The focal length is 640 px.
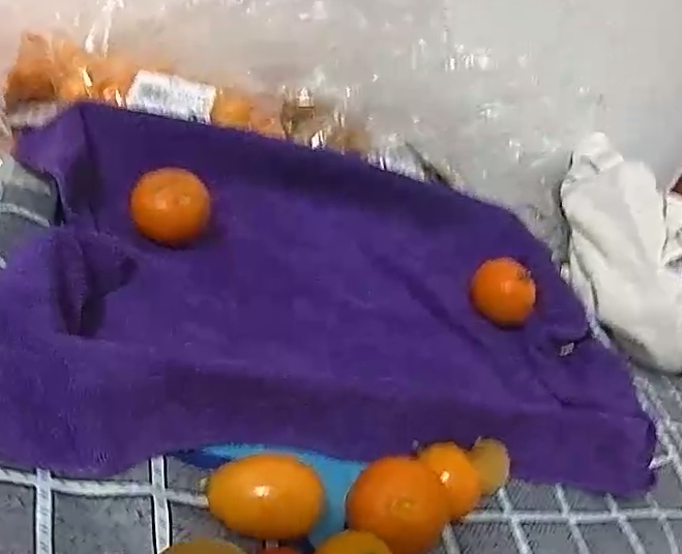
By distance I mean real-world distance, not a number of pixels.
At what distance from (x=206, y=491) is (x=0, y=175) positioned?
0.729 ft

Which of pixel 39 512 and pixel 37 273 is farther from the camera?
pixel 37 273

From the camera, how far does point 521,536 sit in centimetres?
27.7

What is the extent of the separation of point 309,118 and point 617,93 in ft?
1.266

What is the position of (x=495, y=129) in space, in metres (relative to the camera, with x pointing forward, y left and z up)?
(0.561, -0.143, 0.136)

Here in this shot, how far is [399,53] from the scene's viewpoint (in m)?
0.513

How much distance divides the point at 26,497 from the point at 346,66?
1.372ft

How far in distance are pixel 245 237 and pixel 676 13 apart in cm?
57.6

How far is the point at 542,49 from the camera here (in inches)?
23.49

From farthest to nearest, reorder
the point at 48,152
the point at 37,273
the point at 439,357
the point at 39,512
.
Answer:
1. the point at 439,357
2. the point at 48,152
3. the point at 37,273
4. the point at 39,512

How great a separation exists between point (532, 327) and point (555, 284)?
0.046m

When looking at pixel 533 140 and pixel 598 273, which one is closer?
pixel 598 273

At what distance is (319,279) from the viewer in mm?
356

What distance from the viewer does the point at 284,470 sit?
21.4 centimetres

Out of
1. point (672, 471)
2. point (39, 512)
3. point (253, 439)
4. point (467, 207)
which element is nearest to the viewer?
point (39, 512)

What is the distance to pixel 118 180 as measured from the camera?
34.7 cm

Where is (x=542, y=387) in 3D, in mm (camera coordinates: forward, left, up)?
(373, -125, -62)

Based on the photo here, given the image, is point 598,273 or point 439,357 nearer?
point 439,357

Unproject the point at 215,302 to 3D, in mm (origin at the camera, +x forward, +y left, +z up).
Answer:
(303, 60, -12)

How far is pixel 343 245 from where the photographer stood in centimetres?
39.8

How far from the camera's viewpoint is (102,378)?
0.204 meters

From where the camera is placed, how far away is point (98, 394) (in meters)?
0.204
